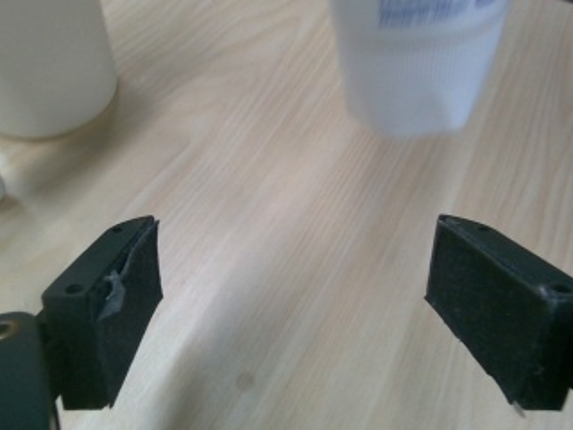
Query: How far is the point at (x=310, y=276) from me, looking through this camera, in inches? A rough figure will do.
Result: It's 6 inches away.
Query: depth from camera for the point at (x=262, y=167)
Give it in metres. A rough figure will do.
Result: I'd say 0.19 metres.
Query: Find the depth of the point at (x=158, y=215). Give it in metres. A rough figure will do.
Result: Close to 0.16 metres.
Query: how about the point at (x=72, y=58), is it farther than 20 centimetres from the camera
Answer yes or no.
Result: no
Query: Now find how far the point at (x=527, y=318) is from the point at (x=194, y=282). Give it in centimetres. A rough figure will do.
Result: Best guess: 11 centimetres.
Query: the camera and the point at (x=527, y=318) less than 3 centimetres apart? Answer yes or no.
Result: no
